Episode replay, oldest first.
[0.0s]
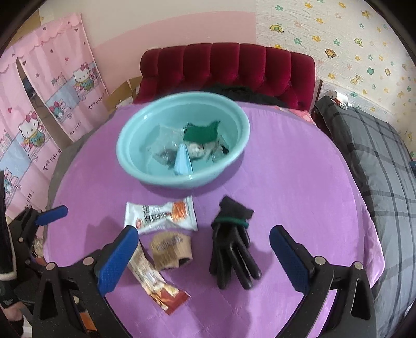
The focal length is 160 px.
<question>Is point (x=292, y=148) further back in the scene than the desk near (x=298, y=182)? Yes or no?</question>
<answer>Yes</answer>
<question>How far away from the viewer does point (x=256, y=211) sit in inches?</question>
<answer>11.0 inches</answer>
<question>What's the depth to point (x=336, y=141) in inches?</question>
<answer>29.1 inches</answer>
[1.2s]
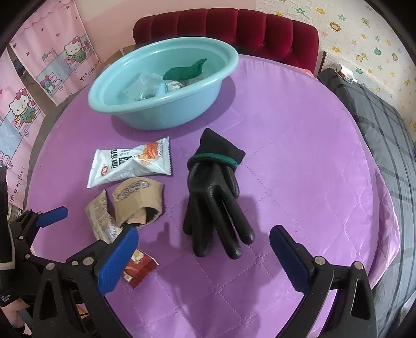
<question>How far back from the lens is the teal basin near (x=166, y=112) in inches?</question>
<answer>7.8 inches</answer>
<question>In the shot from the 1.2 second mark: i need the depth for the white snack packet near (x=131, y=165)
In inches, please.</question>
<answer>8.1 inches</answer>
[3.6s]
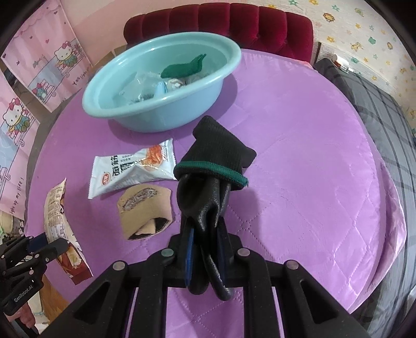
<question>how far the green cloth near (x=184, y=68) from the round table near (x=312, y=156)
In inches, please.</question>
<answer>9.7 inches</answer>
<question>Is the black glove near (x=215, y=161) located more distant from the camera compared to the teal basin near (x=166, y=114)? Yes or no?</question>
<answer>No</answer>
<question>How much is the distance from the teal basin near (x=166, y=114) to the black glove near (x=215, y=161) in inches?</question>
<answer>4.5 inches</answer>
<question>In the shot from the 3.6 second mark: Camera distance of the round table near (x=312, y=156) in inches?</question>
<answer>7.6 inches</answer>
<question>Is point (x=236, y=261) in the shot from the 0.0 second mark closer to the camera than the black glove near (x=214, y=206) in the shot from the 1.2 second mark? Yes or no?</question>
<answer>No</answer>
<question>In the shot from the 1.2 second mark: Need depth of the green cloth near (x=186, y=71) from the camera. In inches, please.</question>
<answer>9.3 inches</answer>
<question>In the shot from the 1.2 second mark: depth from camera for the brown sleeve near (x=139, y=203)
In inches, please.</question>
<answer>6.6 inches</answer>
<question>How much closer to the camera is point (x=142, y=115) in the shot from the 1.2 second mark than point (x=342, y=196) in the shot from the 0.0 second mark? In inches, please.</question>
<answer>2.6 inches</answer>
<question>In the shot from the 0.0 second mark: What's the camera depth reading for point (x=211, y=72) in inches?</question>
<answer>34.3 inches</answer>
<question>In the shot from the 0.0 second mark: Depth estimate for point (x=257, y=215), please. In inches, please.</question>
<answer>10.8 inches</answer>
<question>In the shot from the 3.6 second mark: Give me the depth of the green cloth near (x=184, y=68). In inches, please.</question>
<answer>8.7 inches</answer>
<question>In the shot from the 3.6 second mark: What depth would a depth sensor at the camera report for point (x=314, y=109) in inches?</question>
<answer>8.8 inches</answer>
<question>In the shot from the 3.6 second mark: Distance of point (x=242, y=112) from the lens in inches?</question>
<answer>9.5 inches</answer>
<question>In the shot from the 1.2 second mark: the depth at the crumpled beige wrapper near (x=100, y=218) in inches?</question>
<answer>7.1 inches</answer>
